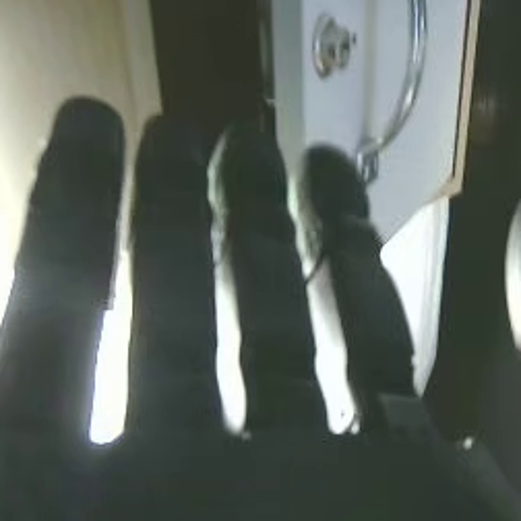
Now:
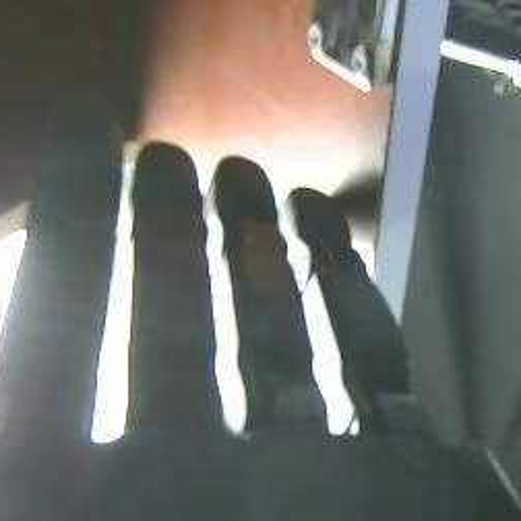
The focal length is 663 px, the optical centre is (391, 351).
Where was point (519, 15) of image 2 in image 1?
out of view
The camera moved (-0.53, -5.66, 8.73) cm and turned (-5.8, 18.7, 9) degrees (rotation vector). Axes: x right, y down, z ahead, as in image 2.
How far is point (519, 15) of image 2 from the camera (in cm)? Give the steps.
Same point in image 1: out of view, so can't triangulate
Depth by eye ≈ 42.4 cm
